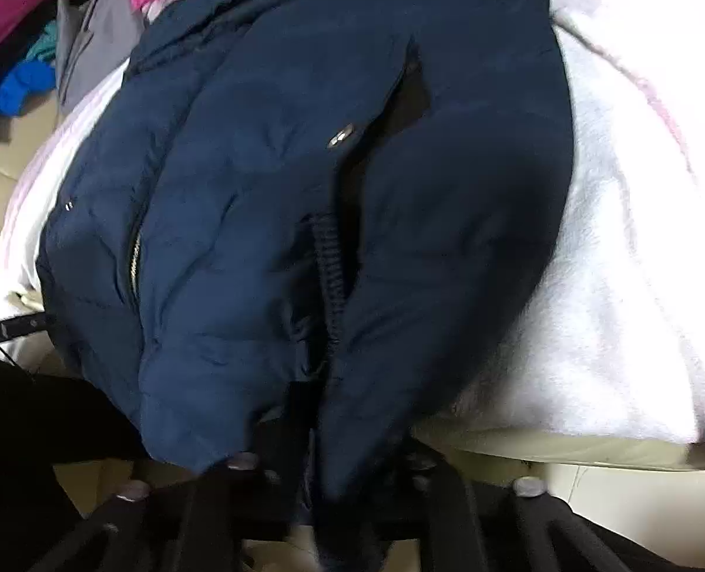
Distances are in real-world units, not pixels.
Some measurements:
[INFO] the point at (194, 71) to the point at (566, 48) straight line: 27.3 cm
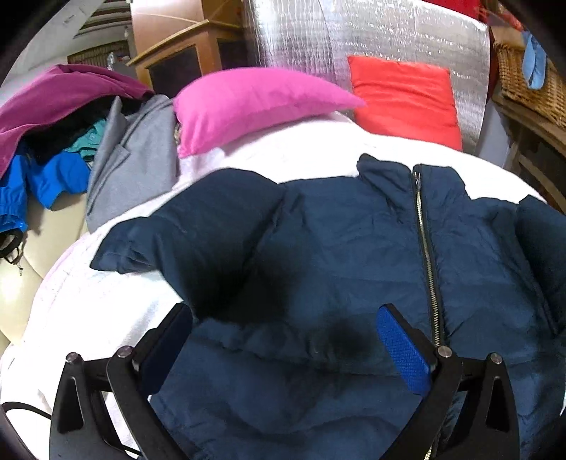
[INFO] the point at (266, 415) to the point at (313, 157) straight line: 44.9 cm
